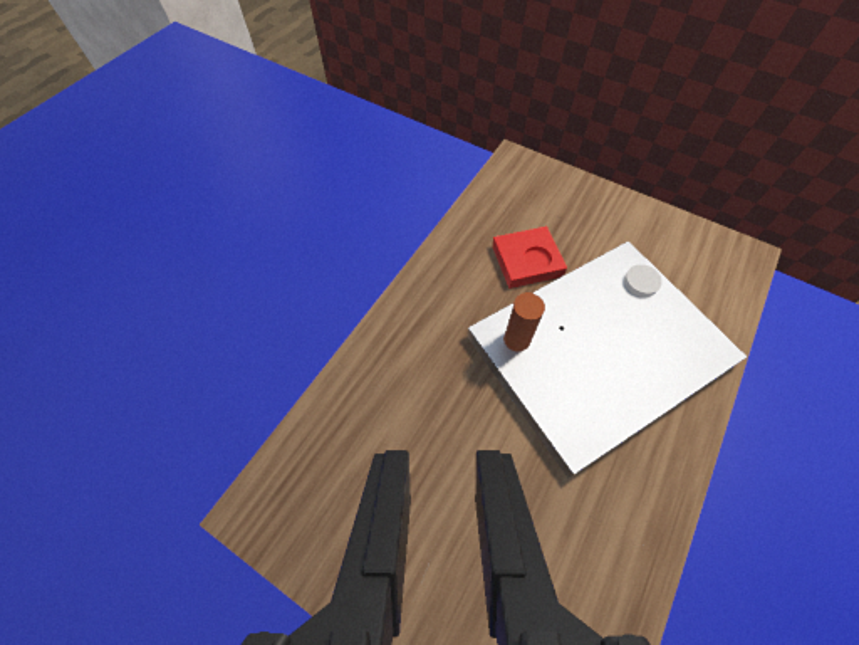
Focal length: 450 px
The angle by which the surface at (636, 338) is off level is 0 deg.
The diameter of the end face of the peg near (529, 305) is 0.026m.
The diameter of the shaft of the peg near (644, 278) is 0.035m.
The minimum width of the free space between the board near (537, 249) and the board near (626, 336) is 0.007m.
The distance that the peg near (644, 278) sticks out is 0.008m.
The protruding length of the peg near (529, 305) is 0.062m.
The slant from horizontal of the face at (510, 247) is 1 deg.
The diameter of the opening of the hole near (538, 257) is 0.029m.
